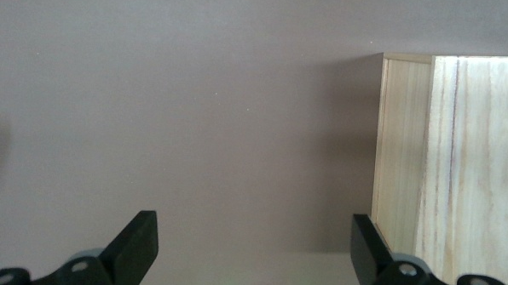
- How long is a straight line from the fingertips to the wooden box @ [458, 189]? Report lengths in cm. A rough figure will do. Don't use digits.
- thirty-six centimetres
